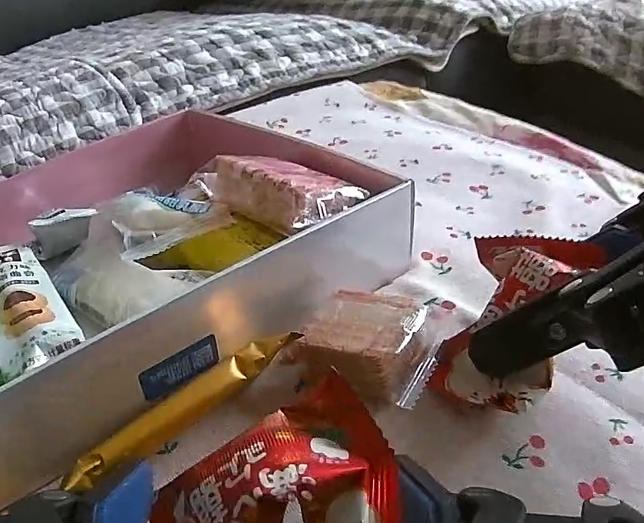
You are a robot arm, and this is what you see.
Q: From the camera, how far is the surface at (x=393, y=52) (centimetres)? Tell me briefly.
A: I'd estimate 54.9 centimetres.
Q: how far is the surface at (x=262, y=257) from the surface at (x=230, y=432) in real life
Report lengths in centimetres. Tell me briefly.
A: Best guess: 6.3 centimetres.
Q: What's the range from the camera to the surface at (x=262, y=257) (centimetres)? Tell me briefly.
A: Roughly 20.3 centimetres from the viewpoint.
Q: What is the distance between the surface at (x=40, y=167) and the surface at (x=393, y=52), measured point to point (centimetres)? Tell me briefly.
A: Straight line: 37.0 centimetres.
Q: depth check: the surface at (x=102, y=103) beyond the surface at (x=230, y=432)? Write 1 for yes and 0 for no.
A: 1
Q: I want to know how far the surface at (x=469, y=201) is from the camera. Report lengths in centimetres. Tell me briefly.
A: Depth: 32.6 centimetres.
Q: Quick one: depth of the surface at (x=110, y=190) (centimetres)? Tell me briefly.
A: Somewhere near 35.0 centimetres.
